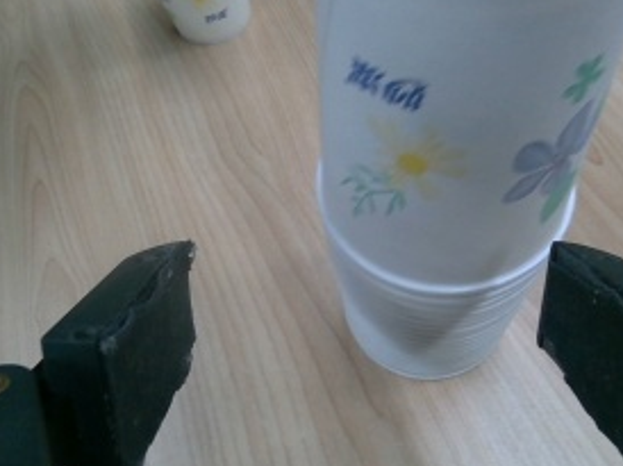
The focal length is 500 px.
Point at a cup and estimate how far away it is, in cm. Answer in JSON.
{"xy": [205, 1], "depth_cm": 30.2}
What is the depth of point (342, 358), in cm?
22.3
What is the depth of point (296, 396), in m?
0.218
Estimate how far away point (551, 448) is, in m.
0.195
